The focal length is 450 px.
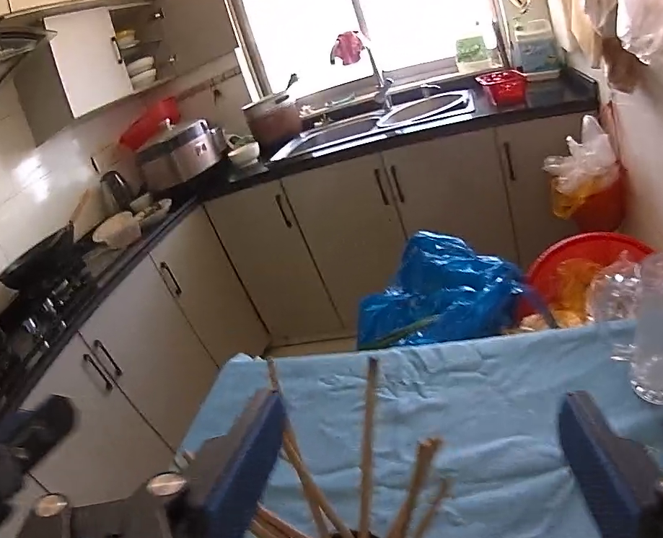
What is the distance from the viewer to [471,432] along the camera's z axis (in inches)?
17.40

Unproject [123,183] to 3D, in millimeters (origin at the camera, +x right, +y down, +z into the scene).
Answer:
(-910, -359, 1736)

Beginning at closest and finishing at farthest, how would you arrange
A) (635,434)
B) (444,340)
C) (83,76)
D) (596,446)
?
(596,446) → (635,434) → (444,340) → (83,76)

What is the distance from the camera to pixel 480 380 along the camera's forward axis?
49.9 cm

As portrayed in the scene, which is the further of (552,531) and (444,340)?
(444,340)

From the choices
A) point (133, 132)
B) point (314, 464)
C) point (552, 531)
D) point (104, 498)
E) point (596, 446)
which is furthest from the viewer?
point (133, 132)

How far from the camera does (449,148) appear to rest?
130.4 centimetres

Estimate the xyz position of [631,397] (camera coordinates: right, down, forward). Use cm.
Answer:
(31.9, 14.2, 38.5)

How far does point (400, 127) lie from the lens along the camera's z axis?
1401mm

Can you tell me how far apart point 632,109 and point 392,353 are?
2.608ft

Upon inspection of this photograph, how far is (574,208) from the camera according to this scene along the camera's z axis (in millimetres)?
1023

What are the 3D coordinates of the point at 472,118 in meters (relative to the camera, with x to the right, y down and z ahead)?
(0.412, -0.458, 1.234)

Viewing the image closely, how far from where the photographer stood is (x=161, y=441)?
1252 mm

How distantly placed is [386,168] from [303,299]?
66.1 cm

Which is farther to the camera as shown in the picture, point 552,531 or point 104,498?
point 104,498

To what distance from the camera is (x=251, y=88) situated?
1.923 meters

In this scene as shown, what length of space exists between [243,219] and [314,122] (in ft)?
1.922

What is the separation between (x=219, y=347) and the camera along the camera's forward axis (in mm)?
1634

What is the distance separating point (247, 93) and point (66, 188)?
36.16 inches

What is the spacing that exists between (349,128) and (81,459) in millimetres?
1435

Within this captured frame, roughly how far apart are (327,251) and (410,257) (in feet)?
2.201

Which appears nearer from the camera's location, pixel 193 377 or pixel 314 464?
pixel 314 464

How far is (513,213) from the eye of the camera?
135.3 centimetres
